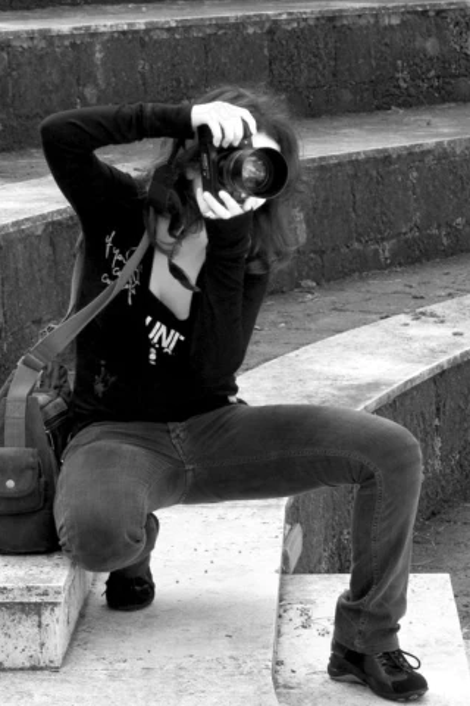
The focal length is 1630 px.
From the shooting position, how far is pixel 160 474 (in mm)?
2964

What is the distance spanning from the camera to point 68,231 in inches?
215

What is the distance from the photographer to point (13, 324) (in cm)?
525

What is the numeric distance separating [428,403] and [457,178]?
2213 millimetres

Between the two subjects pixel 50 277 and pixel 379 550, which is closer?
pixel 379 550

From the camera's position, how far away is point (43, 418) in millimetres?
2990

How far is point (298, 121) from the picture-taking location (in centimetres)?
798

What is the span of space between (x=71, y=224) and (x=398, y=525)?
2.83 meters

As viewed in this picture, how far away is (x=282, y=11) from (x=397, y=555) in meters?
5.44

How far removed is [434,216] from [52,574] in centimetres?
456

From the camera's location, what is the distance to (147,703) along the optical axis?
266 centimetres

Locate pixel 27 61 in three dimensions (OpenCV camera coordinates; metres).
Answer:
(-0.89, -1.24, 6.91)

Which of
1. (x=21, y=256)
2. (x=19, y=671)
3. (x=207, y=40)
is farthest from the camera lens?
(x=207, y=40)

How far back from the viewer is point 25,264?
17.2 feet

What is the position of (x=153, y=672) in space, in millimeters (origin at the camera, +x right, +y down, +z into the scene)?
(-139, 543, 2788)

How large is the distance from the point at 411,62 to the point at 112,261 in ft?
18.2

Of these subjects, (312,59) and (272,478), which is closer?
(272,478)

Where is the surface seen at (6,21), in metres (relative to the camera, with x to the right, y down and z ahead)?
(-1.06, -1.53, 7.49)

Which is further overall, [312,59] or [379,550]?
[312,59]

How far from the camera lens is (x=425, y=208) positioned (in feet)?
23.3

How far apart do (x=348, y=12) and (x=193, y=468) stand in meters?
5.38

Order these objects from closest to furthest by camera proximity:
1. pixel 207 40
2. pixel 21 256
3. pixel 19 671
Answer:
pixel 19 671
pixel 21 256
pixel 207 40

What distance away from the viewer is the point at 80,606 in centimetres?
304
